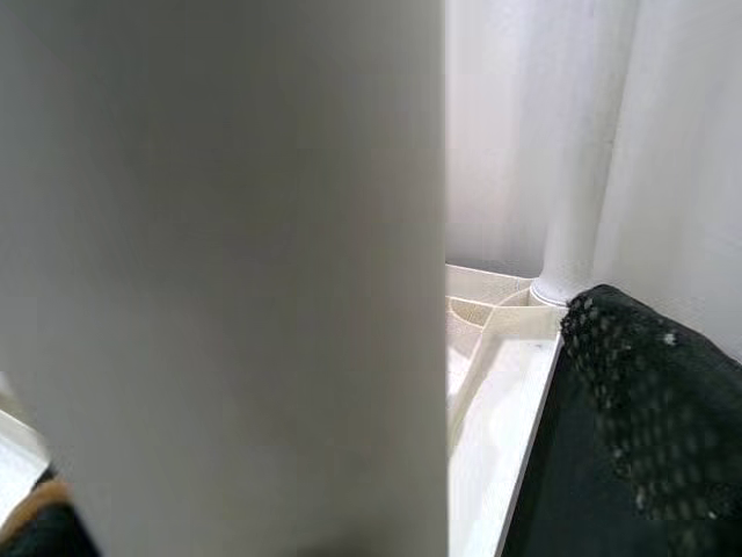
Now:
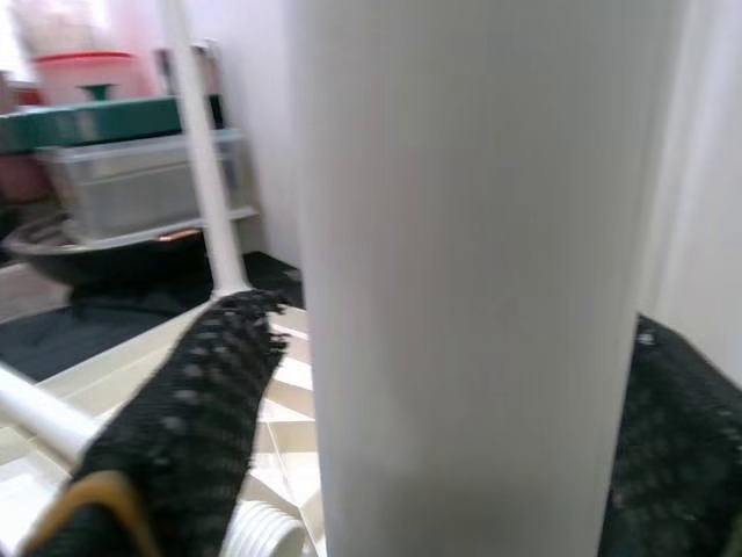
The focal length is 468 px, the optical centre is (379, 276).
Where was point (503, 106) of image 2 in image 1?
out of view
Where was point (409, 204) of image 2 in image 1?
out of view
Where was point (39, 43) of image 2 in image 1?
out of view
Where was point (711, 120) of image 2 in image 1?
out of view
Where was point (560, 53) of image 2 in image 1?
out of view
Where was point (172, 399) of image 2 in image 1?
out of view
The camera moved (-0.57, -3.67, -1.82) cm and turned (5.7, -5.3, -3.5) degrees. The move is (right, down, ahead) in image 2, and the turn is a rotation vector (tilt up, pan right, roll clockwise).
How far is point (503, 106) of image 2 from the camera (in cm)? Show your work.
Same point in image 1: out of view, so can't triangulate
Depth by eye ≈ 4.6 cm
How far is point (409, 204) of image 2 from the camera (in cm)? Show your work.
Same point in image 1: out of view, so can't triangulate
Depth by eye ≈ 5.2 cm
